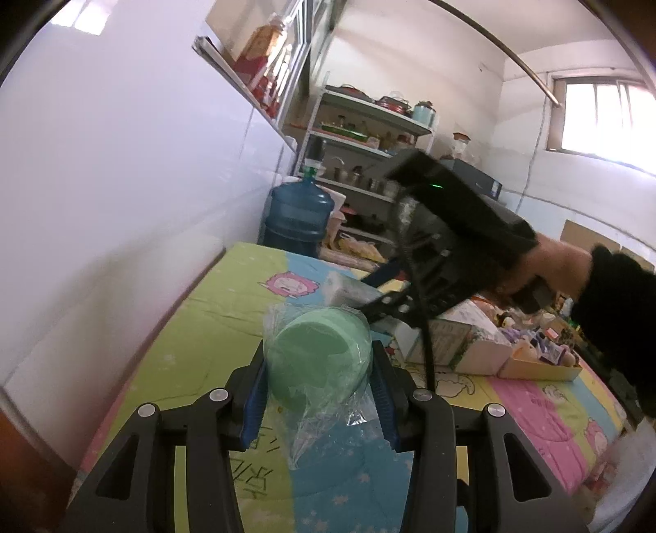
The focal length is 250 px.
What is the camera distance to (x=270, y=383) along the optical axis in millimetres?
97

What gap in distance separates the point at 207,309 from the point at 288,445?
0.669 feet

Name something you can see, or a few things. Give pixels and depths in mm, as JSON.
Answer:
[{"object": "bed", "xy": [197, 340], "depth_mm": 214}, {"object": "bagged green sponge", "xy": [317, 361], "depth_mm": 90}]

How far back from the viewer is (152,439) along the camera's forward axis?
51 mm

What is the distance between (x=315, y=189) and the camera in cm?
99.8

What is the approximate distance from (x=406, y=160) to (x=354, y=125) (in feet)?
7.57

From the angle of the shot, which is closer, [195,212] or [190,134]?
[190,134]

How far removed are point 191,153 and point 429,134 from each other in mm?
2250

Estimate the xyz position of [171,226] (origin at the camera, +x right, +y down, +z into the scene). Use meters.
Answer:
(-0.155, -0.055, 0.221)

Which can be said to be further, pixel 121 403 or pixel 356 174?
pixel 356 174

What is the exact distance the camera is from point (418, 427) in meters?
0.07

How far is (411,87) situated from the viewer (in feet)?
6.08

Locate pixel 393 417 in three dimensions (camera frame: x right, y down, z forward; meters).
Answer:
(0.023, 0.045, 0.071)

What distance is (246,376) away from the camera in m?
0.09

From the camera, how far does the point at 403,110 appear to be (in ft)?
5.74

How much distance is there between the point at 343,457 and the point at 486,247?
7.10 inches

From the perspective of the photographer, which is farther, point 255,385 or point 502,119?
point 502,119

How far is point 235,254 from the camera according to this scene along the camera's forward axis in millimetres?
418
